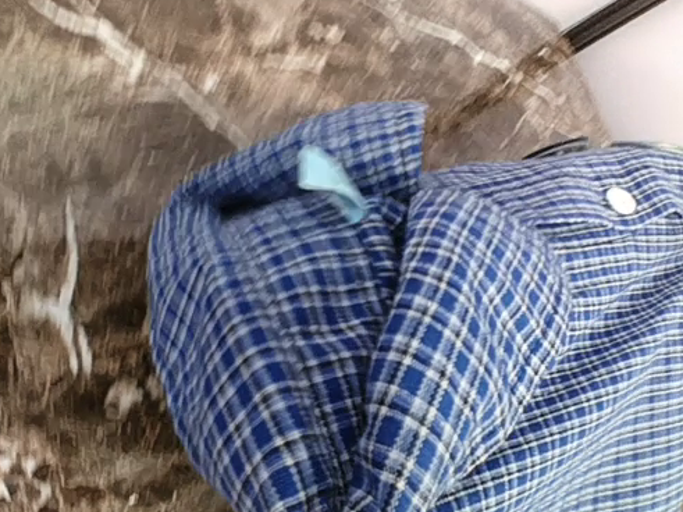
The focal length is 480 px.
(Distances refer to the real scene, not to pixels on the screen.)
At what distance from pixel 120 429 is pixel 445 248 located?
0.14m

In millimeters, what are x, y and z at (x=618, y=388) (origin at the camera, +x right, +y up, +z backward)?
(94, -44, -138)

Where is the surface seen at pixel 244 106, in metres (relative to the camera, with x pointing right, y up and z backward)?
(-0.052, 0.080, -0.243)

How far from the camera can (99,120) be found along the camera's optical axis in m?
0.20

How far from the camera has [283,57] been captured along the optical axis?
0.27m

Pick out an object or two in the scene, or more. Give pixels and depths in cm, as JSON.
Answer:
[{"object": "cloth", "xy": [461, 365], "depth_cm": 10.2}]

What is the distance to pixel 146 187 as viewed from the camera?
0.655 ft

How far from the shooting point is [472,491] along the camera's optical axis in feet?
0.34

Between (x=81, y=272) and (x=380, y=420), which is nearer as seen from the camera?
(x=380, y=420)

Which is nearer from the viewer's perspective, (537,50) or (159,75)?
(159,75)

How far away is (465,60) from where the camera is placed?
390 mm

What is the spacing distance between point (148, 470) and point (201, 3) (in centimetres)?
24.8

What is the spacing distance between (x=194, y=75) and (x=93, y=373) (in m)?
0.16

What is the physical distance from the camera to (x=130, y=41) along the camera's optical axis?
0.21 m

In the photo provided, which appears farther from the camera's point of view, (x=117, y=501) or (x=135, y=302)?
(x=135, y=302)

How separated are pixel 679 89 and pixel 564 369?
62.7cm

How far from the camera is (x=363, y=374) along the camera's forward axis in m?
0.10

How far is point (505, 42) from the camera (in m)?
0.46
